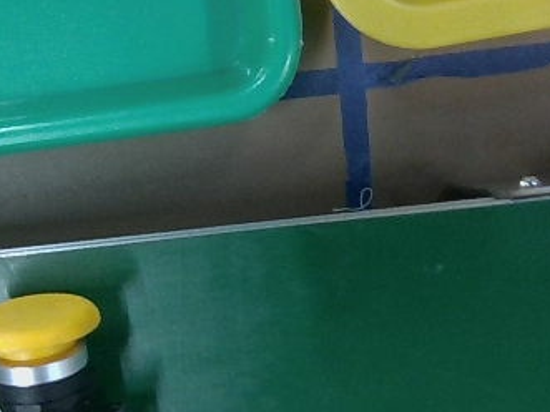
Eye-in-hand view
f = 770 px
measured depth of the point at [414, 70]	30.5 centimeters
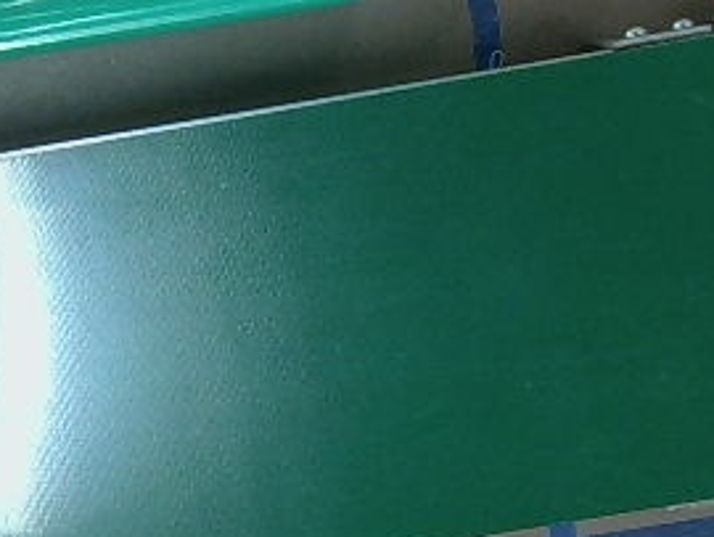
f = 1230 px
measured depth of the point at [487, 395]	39.3 centimeters
